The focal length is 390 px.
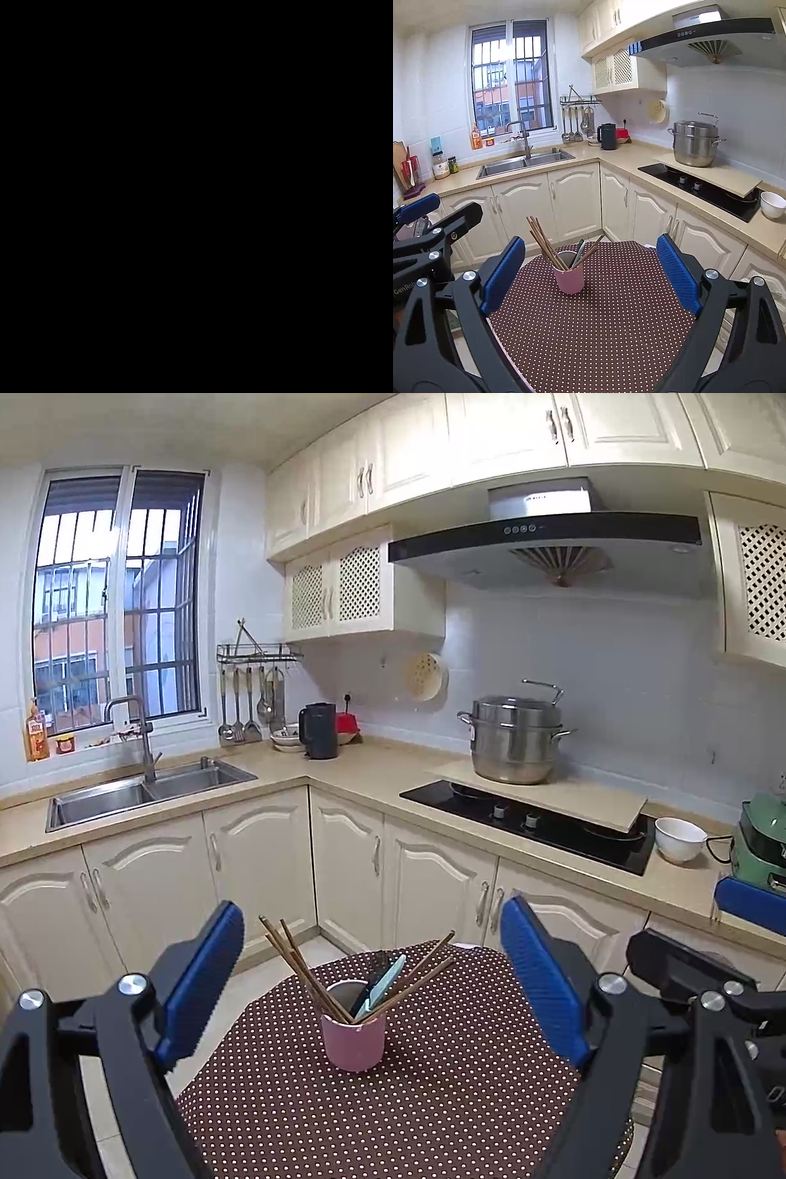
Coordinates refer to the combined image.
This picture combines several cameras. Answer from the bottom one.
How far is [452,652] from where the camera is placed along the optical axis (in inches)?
61.24

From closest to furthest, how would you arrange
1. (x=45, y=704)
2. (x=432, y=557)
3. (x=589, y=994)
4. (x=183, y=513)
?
(x=589, y=994)
(x=432, y=557)
(x=45, y=704)
(x=183, y=513)

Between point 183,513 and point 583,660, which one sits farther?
point 183,513

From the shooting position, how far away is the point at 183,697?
1.65 meters

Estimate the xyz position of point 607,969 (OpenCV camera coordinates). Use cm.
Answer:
(51.5, 42.5, 74.6)

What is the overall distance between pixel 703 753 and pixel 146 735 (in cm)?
200.6

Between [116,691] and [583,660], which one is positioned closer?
[583,660]

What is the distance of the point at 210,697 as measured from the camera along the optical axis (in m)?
1.67

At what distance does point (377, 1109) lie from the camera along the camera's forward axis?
34.9cm

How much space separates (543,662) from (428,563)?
0.55 metres

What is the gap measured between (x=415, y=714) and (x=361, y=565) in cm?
71.8

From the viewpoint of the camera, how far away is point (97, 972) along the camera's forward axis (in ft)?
3.02

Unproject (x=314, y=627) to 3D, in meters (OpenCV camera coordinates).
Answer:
(-0.349, -0.732, 1.654)

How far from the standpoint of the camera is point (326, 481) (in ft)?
4.00

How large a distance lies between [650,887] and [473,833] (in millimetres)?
462

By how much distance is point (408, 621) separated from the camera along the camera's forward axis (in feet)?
4.52

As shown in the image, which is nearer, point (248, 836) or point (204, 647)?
point (248, 836)

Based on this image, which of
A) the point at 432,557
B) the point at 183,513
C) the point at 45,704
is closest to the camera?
the point at 432,557

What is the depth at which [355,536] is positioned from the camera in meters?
1.35

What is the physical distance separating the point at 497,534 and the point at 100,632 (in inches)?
62.54

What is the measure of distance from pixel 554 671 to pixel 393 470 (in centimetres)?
90.9

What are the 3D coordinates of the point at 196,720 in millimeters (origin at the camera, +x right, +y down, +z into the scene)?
(-918, -317, 1648)

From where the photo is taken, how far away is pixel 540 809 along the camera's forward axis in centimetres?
101.9
